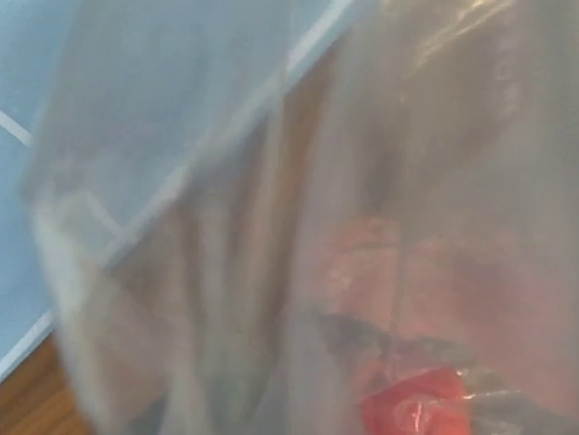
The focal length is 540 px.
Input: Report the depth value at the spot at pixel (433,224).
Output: 17.7 centimetres
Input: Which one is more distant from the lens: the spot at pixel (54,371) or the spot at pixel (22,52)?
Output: the spot at pixel (54,371)
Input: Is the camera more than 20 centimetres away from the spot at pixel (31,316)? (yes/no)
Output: no
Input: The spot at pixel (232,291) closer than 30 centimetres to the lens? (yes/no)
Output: yes
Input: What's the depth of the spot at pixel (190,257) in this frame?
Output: 16.1 centimetres
